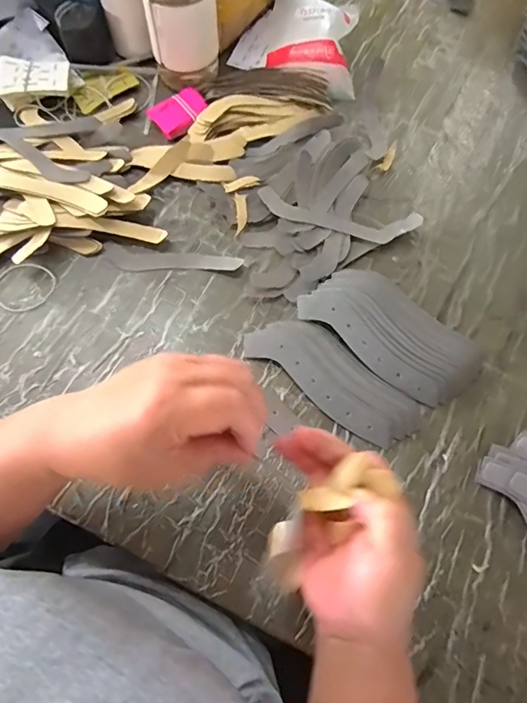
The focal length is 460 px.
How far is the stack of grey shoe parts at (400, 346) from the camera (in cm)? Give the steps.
Edges: (322, 283), (464, 388)
Physical span ≈ 17.7 cm
Span in the image = √((464 − 322)² + (388 − 283)²) = 177 px
Distance = focal length × physical span / span in the image = 460 × 17.7 / 177 = 46.0 cm
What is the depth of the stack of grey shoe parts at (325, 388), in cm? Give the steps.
Edges: (263, 328), (410, 434)
Physical span ≈ 17.7 cm
Span in the image = √((410 − 263)² + (434 − 328)²) = 181 px
Distance = focal length × physical span / span in the image = 460 × 17.7 / 181 = 45.0 cm
